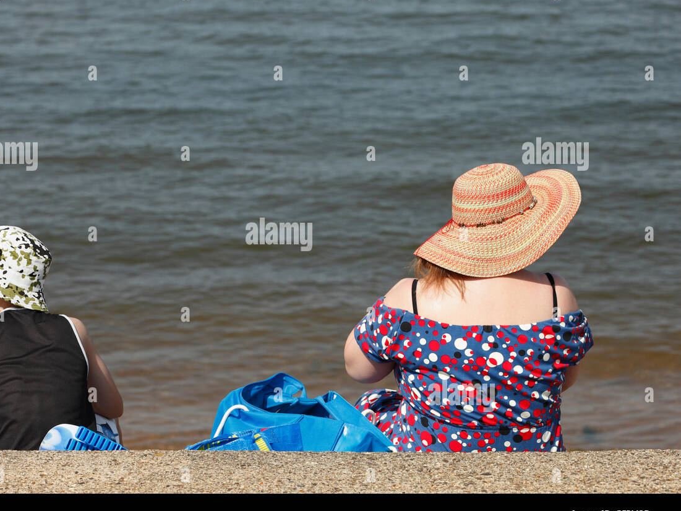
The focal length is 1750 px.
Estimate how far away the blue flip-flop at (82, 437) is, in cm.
489.1
